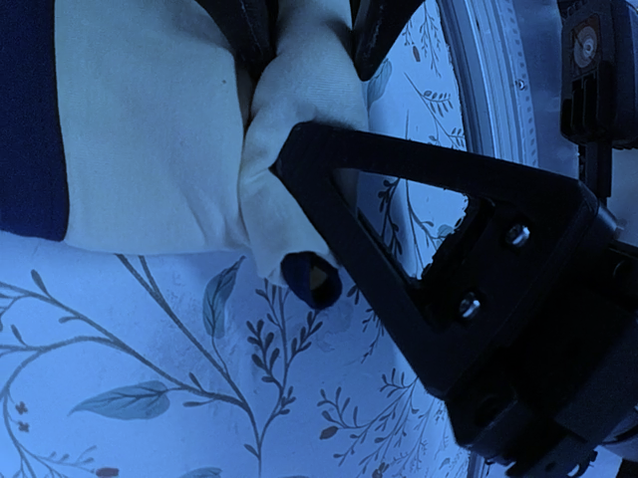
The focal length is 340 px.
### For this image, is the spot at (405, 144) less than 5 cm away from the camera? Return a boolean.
False

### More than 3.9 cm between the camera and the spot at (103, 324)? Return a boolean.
True

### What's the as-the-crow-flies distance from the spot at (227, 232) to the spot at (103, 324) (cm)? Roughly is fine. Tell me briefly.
Close to 4 cm.

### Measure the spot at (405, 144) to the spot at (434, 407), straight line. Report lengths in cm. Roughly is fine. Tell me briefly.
About 21 cm apart.

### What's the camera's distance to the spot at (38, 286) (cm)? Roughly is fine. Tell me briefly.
Estimated at 7 cm.

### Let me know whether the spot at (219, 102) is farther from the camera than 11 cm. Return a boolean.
False

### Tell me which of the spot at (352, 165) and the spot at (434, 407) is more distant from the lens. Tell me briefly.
It's the spot at (434, 407).

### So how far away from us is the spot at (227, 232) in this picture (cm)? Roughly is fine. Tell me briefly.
It's roughly 9 cm from the lens.

